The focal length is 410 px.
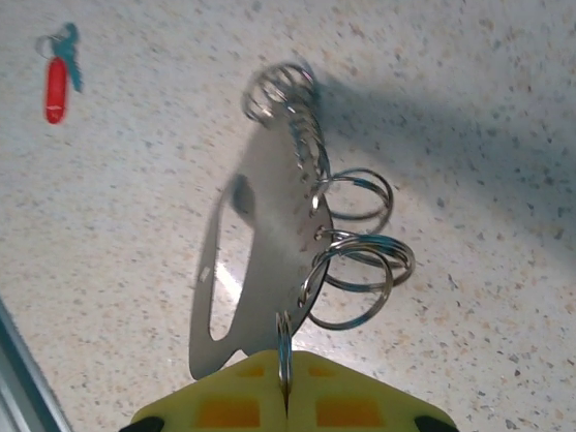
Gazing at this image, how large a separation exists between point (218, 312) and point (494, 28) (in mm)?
190

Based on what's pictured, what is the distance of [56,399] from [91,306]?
8.0 cm

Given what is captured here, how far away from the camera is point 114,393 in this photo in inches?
10.30

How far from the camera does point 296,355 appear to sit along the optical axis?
0.286ft

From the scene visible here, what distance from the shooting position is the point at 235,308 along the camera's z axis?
0.716 feet

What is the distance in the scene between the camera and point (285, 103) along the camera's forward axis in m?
0.207

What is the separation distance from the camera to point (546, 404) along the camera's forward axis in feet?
0.510

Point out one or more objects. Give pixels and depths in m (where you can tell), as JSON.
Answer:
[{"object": "keyring", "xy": [271, 229]}, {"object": "key", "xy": [66, 49], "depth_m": 0.297}]

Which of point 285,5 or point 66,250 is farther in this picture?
point 66,250

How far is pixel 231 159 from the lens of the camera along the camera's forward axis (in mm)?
226

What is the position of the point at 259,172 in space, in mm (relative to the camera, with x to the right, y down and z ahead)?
(-15, -23, 209)

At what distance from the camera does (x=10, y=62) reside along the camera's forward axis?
1.084ft

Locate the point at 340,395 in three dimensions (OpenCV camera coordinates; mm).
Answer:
(9, 31, 70)

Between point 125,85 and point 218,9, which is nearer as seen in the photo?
point 218,9

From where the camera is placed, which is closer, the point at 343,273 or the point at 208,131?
the point at 343,273

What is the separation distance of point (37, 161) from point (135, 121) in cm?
10.8

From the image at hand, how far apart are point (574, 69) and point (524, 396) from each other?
128 mm

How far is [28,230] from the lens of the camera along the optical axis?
1.020ft
